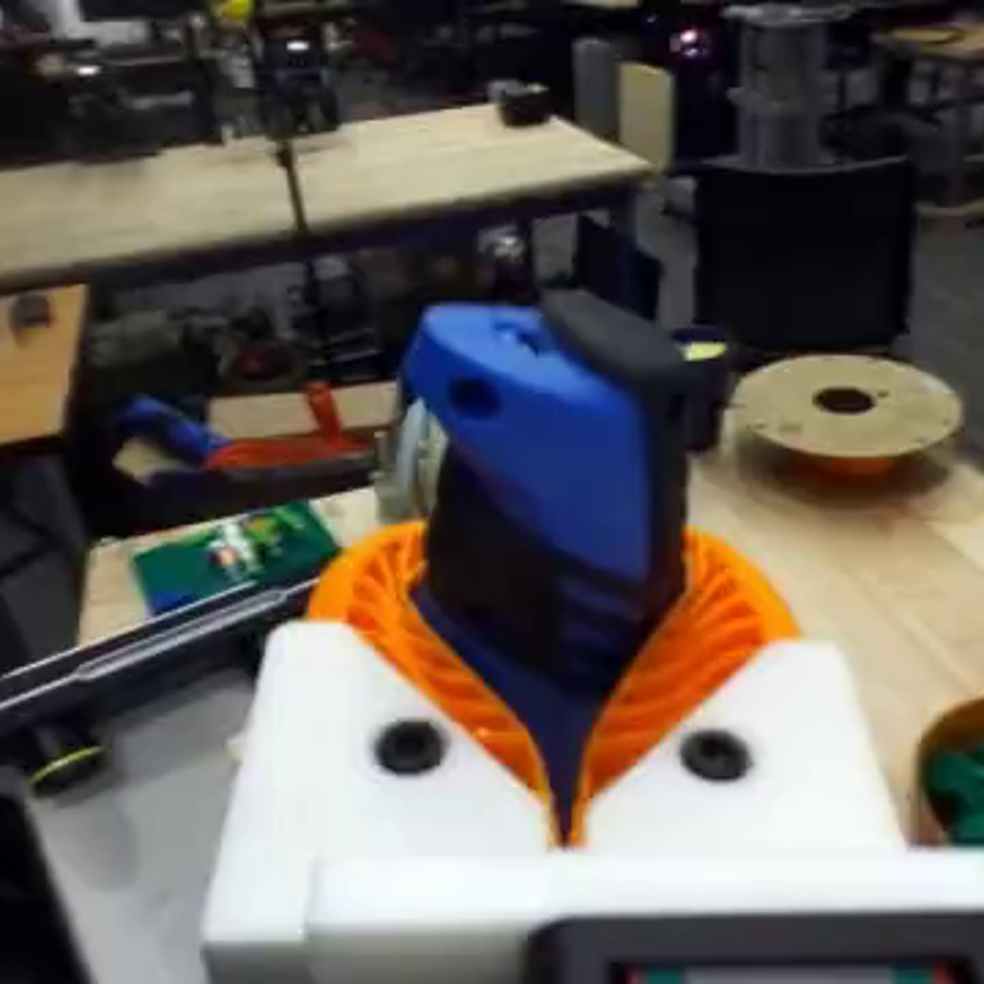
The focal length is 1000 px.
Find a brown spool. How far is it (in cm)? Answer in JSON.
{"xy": [851, 411], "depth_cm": 99.6}
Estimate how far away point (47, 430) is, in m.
1.310
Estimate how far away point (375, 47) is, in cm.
445.0
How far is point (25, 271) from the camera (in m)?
1.904
